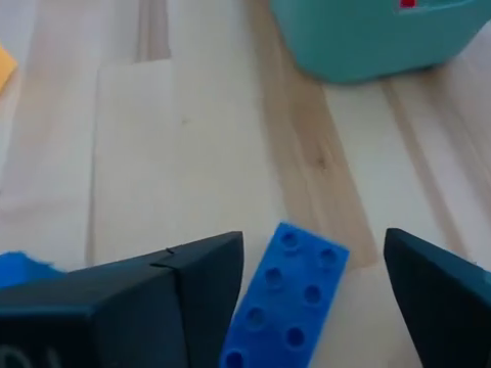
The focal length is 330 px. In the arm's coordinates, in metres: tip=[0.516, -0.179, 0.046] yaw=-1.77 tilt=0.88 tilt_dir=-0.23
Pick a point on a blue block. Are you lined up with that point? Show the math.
Blue block: at (285, 297)
Spot straight below the gripper: (305, 271)
Error right in the image: about -0.008 m
Error up in the image: about -0.011 m
Image right, in the arm's axes = (cos(yaw), sin(yaw)) = (cos(-1.77), sin(-1.77)) = (-0.198, -0.980)
Image up, in the arm's axes = (-sin(yaw), cos(yaw)) = (0.980, -0.198)
Move = error right * image right + error up * image up = -0.008 * (-0.198, -0.980) + (-0.011) * (0.980, -0.198) = (-0.009, 0.010) m
New position = tip + move = (0.516, -0.179) + (-0.009, 0.010) = (0.507, -0.169) m
Length of the move = sqrt((-0.009)^2 + 0.010^2) = 0.013 m
Lined up (within 0.02 m)? 0.013 < 0.02, so yes
